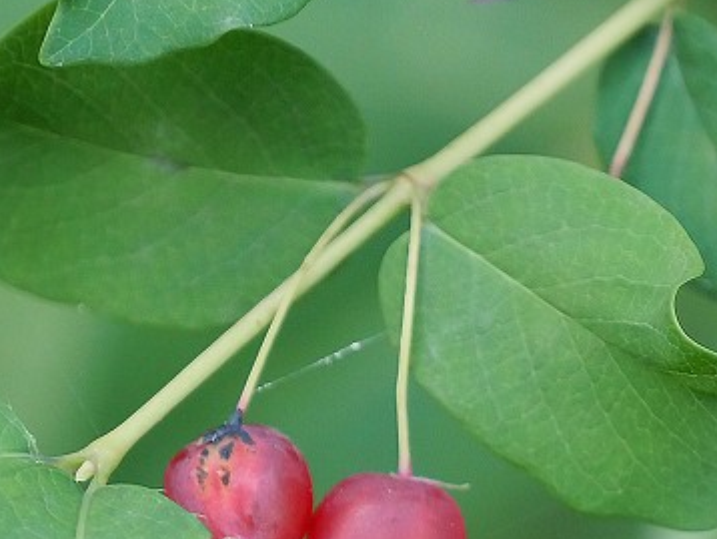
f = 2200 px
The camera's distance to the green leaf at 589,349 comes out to 11.2 cm.
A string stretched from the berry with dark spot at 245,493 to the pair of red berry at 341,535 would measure 0.5 cm.
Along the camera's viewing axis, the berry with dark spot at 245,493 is 10.9 cm out.
